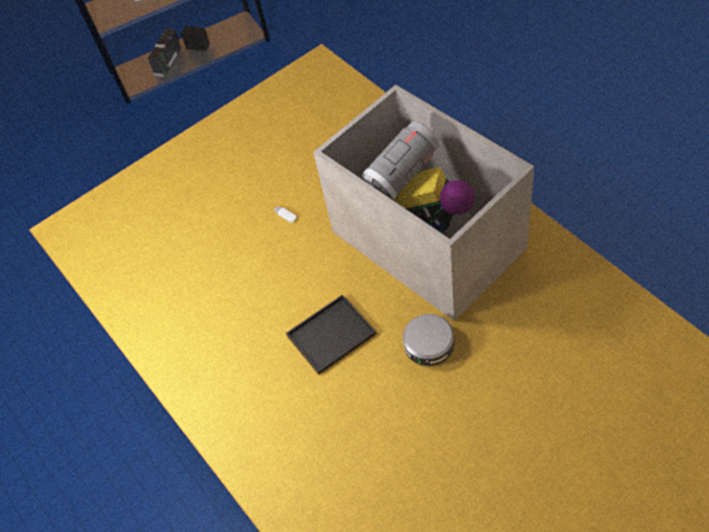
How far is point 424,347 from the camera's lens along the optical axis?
1.360 meters

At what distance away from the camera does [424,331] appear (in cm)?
137.6

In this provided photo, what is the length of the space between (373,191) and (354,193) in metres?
0.061

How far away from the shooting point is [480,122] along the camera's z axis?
2.869 metres

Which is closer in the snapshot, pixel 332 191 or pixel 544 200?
pixel 332 191

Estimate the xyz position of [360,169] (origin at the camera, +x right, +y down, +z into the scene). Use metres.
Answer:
(0.011, -0.174, 1.500)

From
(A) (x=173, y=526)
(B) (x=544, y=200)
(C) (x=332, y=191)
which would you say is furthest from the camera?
(B) (x=544, y=200)

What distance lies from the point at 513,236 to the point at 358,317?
0.984ft

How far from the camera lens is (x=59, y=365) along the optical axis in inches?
99.10

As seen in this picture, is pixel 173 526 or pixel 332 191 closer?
pixel 332 191

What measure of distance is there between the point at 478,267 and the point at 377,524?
0.438 metres

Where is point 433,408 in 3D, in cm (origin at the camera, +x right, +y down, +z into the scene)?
(12.8, 22.9, 133.4)

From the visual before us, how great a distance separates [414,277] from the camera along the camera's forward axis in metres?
1.421

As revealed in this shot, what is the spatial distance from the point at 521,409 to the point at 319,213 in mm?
543

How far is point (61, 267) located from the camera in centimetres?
159.4

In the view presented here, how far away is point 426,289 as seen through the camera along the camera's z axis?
1417 mm

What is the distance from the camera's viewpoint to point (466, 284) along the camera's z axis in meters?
1.372
